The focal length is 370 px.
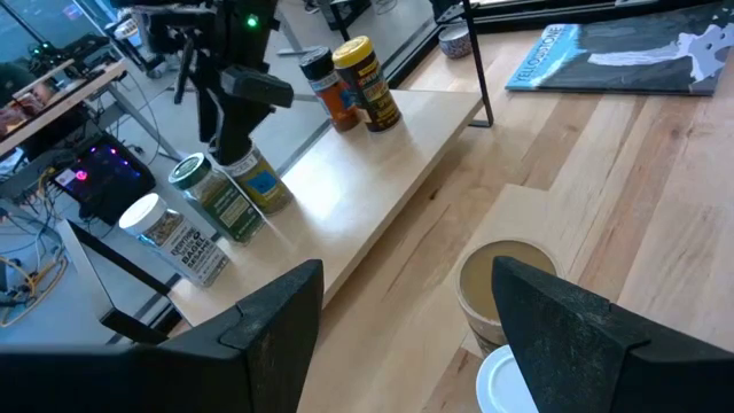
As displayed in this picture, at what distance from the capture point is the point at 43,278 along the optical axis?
267.6 cm

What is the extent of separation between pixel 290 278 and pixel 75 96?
317.6cm

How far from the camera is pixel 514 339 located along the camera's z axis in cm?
9.2

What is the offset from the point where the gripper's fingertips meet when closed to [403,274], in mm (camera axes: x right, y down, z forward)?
(24, 46, 269)

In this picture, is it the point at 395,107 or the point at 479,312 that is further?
the point at 395,107

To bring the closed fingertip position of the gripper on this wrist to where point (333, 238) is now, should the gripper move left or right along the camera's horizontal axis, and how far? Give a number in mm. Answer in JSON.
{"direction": "left", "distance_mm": 48}

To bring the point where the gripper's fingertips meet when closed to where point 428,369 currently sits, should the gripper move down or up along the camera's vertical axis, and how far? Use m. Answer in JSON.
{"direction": "down", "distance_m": 0.113}

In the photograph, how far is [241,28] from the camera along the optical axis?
328 millimetres

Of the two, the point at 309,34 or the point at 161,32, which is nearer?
the point at 161,32

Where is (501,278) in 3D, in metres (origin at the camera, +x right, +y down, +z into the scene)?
(0.035, 0.018, 0.098)

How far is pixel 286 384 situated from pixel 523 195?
359 mm

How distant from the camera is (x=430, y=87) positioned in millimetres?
611

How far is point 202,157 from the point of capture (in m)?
0.388

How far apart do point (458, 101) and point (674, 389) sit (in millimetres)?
451

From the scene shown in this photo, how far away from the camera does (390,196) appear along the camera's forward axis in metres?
0.396

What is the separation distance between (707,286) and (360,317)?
276 millimetres

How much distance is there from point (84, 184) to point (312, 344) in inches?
131.78

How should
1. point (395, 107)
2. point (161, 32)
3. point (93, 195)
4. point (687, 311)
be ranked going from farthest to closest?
1. point (93, 195)
2. point (395, 107)
3. point (161, 32)
4. point (687, 311)

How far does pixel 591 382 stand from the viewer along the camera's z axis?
2.54 inches

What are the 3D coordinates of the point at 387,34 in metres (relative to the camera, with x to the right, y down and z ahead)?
(0.157, -1.574, 3.323)

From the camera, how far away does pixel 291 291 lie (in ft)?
0.266

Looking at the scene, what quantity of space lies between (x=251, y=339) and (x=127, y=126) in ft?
14.001

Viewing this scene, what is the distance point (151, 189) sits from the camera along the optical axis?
10.073ft

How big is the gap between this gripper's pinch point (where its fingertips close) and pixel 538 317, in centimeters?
4.0

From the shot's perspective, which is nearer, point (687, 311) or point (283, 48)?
point (687, 311)

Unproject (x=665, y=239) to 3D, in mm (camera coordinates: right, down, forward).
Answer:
(240, 23, 298)

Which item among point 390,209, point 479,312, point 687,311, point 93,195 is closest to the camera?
point 479,312
